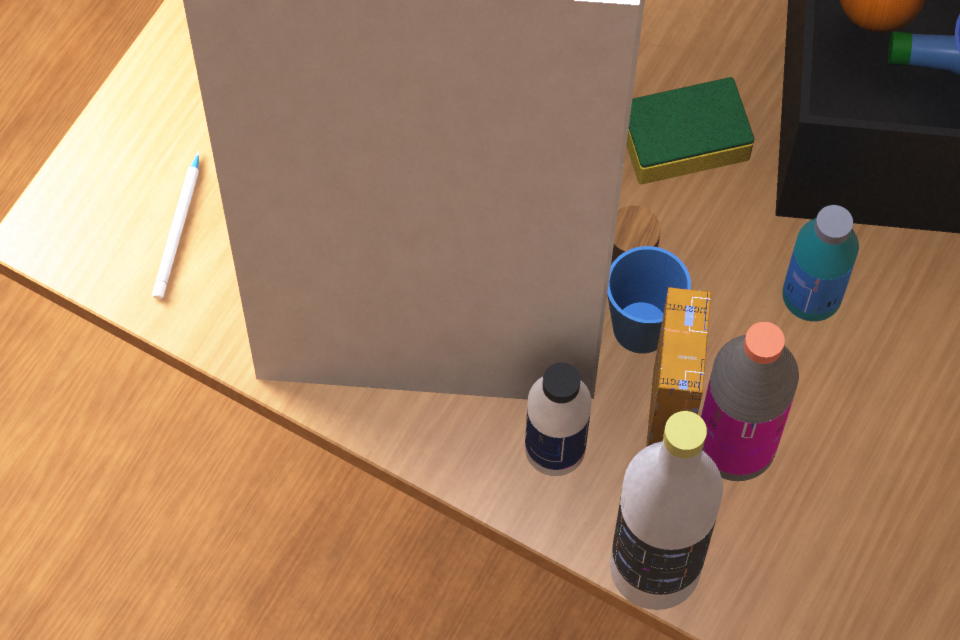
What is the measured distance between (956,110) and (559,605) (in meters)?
0.746

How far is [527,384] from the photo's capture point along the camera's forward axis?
2056mm

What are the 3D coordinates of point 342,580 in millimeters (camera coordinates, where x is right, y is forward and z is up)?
(-150, 2647, -283)

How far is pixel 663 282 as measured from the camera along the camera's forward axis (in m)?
2.083

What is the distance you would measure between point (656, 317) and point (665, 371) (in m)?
0.202

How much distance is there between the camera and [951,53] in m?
2.178

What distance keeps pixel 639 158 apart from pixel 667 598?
0.402 m

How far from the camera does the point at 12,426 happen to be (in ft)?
8.922

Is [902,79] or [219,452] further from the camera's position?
[219,452]

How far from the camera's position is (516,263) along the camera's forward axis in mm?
1846

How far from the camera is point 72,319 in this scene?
277.5 centimetres

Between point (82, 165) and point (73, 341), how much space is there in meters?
0.617

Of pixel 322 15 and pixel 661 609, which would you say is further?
pixel 661 609

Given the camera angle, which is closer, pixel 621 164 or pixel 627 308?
pixel 621 164

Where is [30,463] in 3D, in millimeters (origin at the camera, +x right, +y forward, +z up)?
(-499, 2701, -159)

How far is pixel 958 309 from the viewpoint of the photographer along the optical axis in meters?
2.124

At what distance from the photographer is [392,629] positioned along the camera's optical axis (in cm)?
262.4

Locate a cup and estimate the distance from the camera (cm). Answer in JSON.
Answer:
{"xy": [642, 294], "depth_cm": 210.9}
